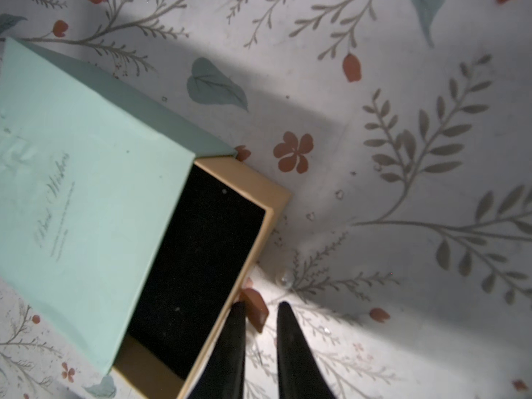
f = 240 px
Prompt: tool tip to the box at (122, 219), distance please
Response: Roughly 6.3cm

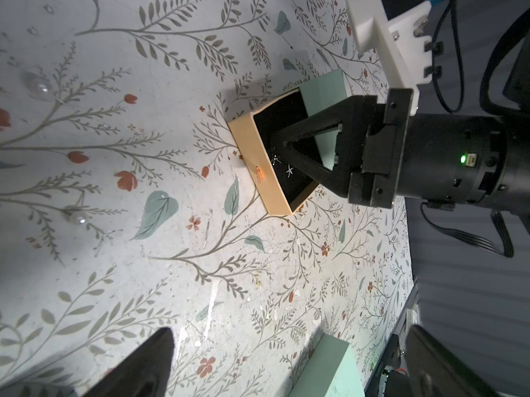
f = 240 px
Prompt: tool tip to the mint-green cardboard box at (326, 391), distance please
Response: Roughly 19.5cm

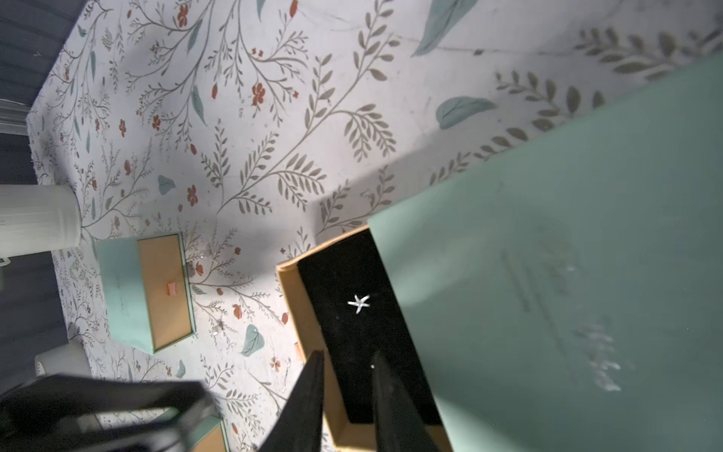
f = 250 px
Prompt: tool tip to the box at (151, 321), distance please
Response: Roughly 20.2cm

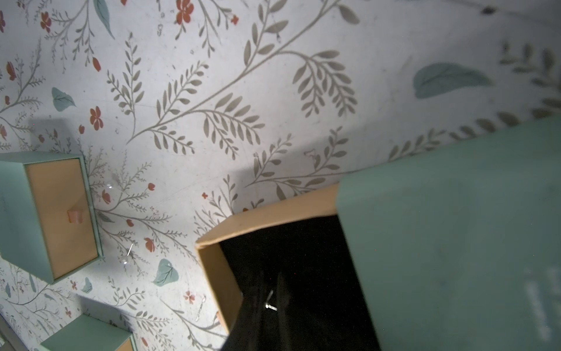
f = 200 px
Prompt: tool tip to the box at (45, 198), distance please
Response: Roughly 18.2cm

